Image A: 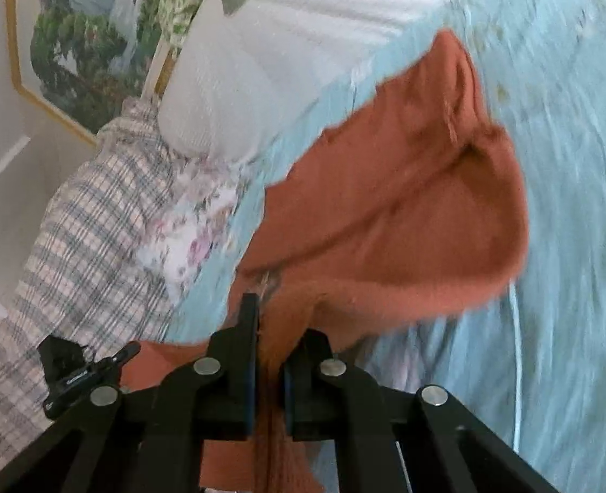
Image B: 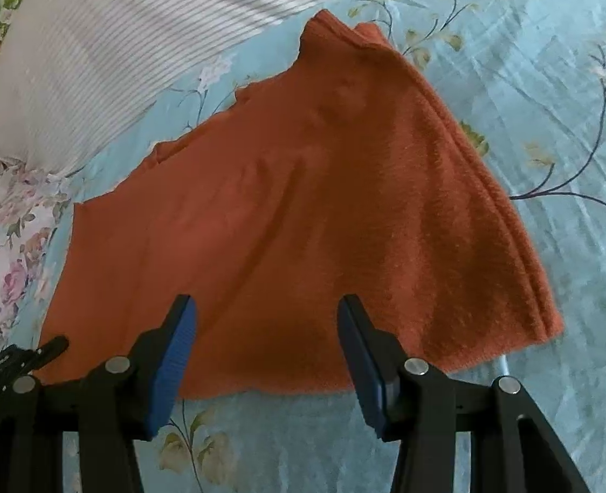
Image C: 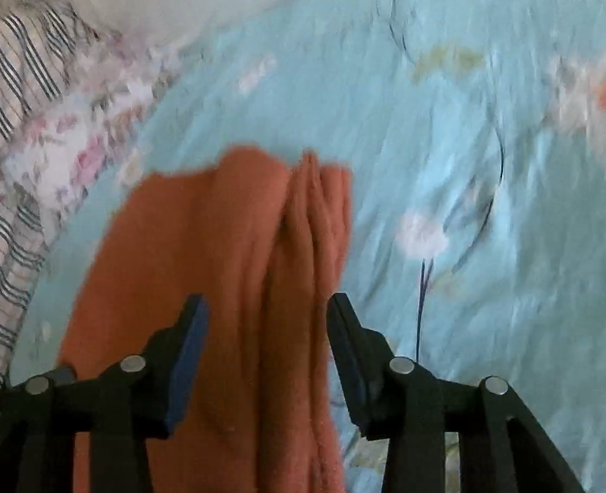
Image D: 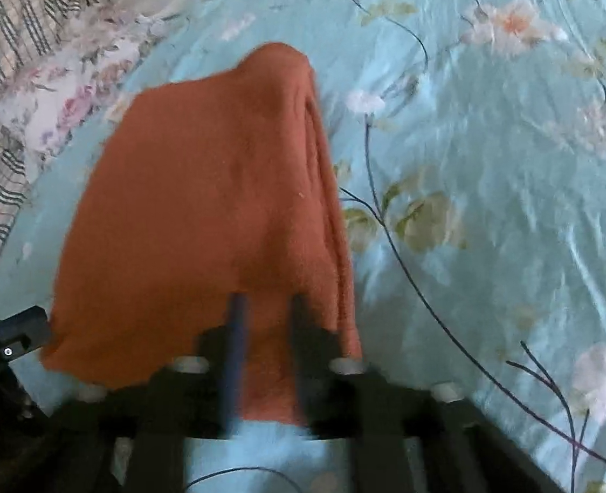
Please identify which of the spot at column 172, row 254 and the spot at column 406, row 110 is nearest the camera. the spot at column 172, row 254
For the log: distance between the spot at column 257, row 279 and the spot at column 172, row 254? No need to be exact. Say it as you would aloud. six centimetres
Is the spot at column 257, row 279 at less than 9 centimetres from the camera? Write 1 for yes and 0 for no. 0
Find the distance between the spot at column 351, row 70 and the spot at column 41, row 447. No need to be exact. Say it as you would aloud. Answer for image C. thirty-three centimetres
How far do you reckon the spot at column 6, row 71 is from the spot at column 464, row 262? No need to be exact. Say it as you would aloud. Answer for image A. two hundred thirty-two centimetres
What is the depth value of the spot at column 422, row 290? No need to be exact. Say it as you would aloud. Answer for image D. fifteen centimetres
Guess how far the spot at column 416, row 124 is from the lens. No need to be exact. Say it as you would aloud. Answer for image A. thirty-five centimetres
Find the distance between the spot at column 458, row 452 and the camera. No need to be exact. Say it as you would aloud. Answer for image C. eleven centimetres
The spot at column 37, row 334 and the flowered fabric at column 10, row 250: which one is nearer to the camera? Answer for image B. the spot at column 37, row 334
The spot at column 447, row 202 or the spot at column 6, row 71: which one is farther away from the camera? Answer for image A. the spot at column 6, row 71
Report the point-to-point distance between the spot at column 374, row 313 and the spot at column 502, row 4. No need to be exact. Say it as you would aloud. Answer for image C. thirty centimetres
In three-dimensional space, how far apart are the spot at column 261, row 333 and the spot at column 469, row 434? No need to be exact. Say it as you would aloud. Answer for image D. ten centimetres
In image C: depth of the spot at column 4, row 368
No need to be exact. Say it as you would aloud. thirty-four centimetres
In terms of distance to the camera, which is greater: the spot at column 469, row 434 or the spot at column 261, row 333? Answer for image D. the spot at column 261, row 333
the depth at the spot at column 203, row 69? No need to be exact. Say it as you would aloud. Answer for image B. forty-two centimetres
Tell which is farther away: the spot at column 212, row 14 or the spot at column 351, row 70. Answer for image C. the spot at column 212, row 14
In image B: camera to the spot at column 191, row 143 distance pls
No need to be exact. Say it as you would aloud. thirty-three centimetres
